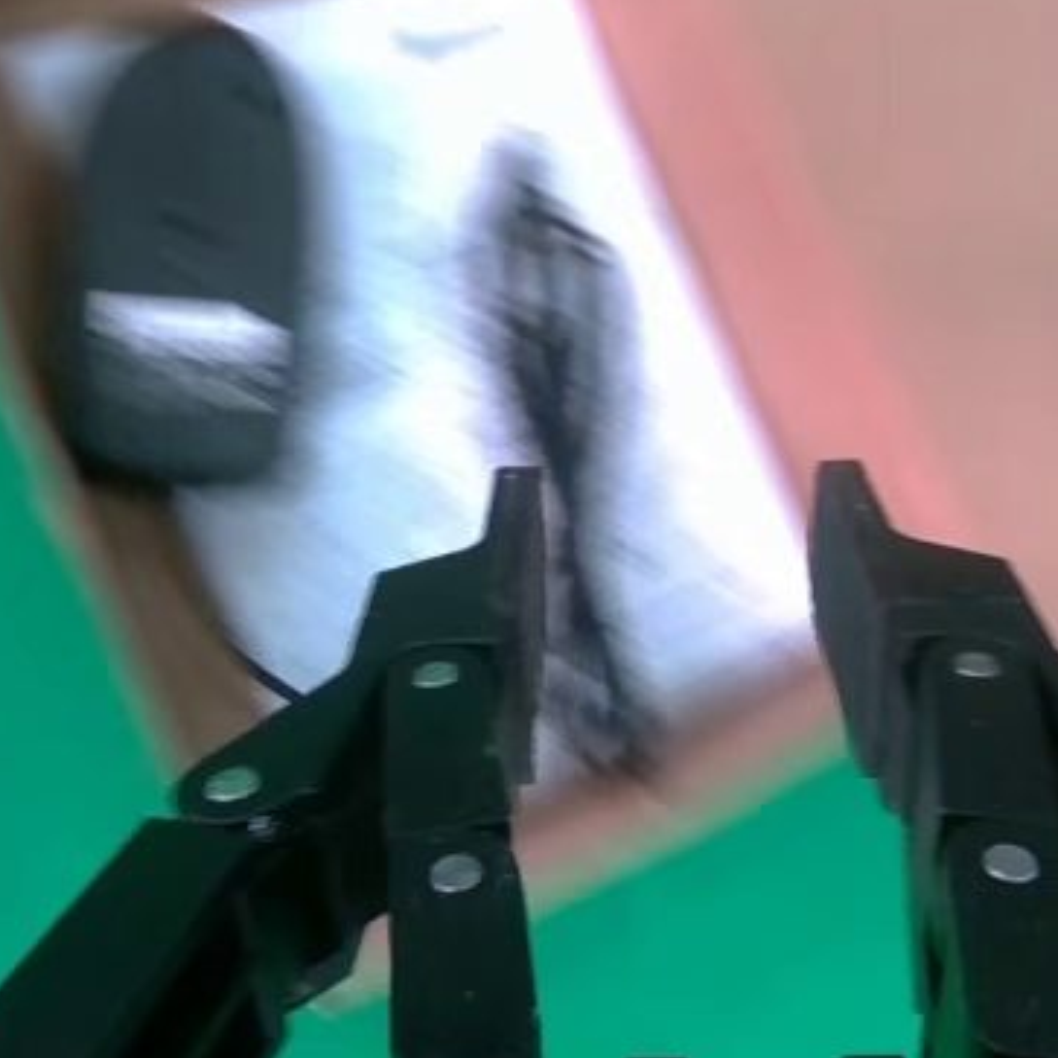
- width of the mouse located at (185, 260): 2.1 inches
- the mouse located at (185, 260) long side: 4.3 inches
